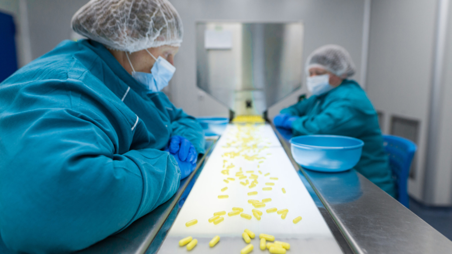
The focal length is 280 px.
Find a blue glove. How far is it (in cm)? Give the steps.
Pixel: (183, 149)
Edges: (170, 139), (197, 160)
Size in pixels = sqrt((197 - 170)^2 + (160 - 139)^2) = 34 px
Real size ≈ 9.7 cm
Depth = focal length * real size / size in pixels = 280 * 9.7 / 34 = 79.9 cm
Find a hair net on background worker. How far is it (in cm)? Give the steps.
Pixel: (332, 60)
Edges: (309, 55), (354, 66)
Size in pixels = sqrt((354 - 309)^2 + (66 - 55)^2) = 46 px
Real size ≈ 22.3 cm
Depth = focal length * real size / size in pixels = 280 * 22.3 / 46 = 135.7 cm
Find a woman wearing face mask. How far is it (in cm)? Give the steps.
Pixel: (339, 112)
Edges: (308, 58), (393, 195)
Size in pixels = sqrt((393 - 308)^2 + (195 - 58)^2) = 161 px
Real size ≈ 70.7 cm
Depth = focal length * real size / size in pixels = 280 * 70.7 / 161 = 123.0 cm
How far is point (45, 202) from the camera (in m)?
0.432
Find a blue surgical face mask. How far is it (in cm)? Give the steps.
Pixel: (155, 74)
Edges: (132, 75), (174, 73)
Size in pixels = sqrt((174 - 132)^2 + (75 - 73)^2) = 42 px
Real size ≈ 13.1 cm
Depth = focal length * real size / size in pixels = 280 * 13.1 / 42 = 87.3 cm
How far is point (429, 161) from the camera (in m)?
1.640
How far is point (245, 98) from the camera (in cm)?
143.9
